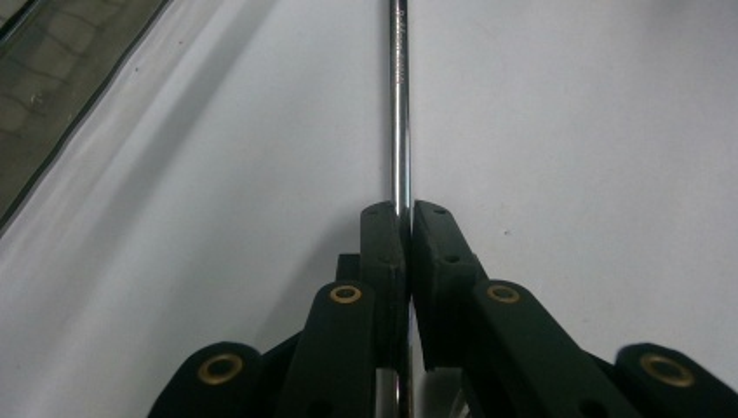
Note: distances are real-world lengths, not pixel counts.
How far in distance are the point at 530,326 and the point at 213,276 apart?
0.271ft

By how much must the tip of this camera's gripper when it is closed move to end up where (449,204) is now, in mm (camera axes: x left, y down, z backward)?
(-15, -9, -2)

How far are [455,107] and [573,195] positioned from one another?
47 millimetres

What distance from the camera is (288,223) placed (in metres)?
0.110

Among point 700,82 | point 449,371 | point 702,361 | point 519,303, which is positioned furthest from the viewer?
point 700,82

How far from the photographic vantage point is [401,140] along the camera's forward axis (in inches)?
4.68

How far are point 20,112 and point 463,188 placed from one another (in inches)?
4.68

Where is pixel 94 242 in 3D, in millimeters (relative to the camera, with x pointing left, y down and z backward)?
(77, 10, -105)

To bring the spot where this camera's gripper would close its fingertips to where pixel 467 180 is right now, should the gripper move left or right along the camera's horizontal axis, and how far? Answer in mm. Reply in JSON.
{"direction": "right", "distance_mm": 21}

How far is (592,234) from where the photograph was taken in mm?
117

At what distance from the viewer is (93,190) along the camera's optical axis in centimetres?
10.8

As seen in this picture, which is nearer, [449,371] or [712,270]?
[449,371]

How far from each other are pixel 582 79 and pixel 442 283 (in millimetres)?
101

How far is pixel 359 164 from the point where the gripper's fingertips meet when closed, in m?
0.025

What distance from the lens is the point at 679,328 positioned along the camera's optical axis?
11.2 centimetres

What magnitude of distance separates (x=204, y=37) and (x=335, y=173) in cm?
6.3

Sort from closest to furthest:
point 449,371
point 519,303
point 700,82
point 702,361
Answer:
point 519,303 < point 449,371 < point 702,361 < point 700,82

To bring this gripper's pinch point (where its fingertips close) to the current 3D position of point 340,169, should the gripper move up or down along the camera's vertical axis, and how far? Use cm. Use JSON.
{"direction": "up", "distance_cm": 1.9}

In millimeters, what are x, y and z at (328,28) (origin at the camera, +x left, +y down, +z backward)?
(14, -61, -127)

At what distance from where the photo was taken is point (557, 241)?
11.5 centimetres

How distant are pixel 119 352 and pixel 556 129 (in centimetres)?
14.5

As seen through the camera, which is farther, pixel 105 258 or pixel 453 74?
pixel 453 74

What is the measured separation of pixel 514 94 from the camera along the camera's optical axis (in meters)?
0.126

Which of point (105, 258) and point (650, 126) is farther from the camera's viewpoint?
point (650, 126)

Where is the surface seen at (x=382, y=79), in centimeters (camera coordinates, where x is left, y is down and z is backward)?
(-0.4, -4.2, -12.4)

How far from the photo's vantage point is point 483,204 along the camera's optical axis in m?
0.116

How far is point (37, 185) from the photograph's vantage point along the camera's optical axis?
0.105 meters
